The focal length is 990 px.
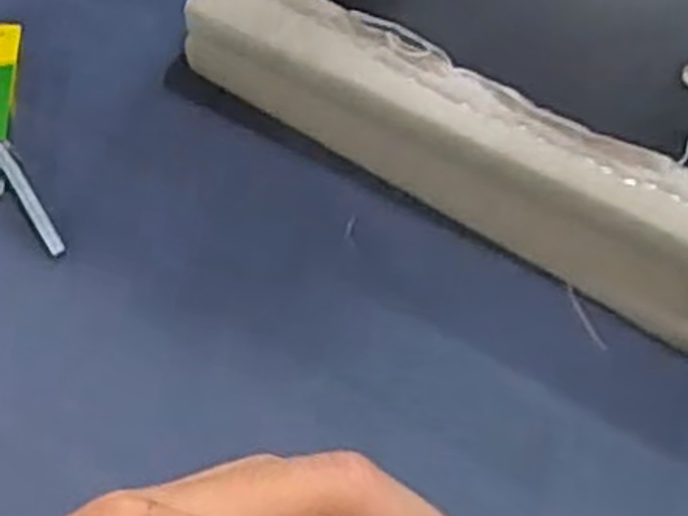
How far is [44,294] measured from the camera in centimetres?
71.7

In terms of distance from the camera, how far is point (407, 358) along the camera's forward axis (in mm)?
733

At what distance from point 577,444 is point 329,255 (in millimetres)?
215

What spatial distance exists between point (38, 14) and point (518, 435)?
0.509 metres

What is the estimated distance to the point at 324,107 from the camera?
0.738 meters

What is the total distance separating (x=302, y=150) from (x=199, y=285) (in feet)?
0.471

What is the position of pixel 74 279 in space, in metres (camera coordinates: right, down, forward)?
(-0.203, 0.017, 0.724)

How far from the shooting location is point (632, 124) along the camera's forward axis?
0.716m

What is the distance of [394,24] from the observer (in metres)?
0.709

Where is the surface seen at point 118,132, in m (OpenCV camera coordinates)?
(-0.183, -0.102, 0.783)

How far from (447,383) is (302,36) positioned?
264 mm

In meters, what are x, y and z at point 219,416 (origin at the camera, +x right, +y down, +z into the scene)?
(-0.090, 0.113, 0.708)

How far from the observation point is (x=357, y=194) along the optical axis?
0.786 m

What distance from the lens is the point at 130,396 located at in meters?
0.707

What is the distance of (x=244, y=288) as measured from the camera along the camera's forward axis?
746 millimetres

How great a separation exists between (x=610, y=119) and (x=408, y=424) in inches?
9.77

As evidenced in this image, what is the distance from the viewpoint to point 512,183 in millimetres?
701

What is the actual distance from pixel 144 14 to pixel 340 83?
231mm
